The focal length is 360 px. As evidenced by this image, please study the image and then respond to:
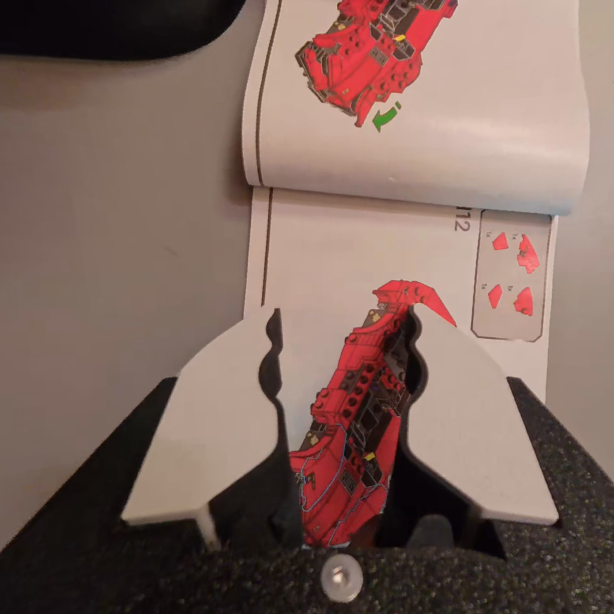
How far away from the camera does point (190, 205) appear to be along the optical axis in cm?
15.9

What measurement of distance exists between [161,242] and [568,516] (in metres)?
0.160

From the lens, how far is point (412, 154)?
132 millimetres

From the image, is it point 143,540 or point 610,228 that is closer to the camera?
point 143,540

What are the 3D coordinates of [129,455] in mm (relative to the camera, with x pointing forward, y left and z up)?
(74, 35, -30)

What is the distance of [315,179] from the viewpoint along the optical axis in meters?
0.142

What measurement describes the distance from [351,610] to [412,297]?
0.116 m

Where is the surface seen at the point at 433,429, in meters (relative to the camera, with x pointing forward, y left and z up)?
(0.073, -0.028, -0.027)

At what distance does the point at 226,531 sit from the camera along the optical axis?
6.5 centimetres

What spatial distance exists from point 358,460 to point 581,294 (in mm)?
115

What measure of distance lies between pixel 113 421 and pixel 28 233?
86 mm

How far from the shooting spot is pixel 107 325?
0.158 meters

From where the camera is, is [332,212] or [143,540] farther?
[332,212]

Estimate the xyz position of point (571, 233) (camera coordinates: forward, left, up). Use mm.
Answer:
(139, -111, 30)

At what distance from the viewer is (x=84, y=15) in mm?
151

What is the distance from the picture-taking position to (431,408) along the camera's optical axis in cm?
7.9

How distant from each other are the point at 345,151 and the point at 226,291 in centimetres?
7.2

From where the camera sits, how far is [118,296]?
0.521ft

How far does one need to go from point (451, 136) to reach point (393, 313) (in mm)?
69

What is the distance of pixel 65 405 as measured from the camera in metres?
0.157
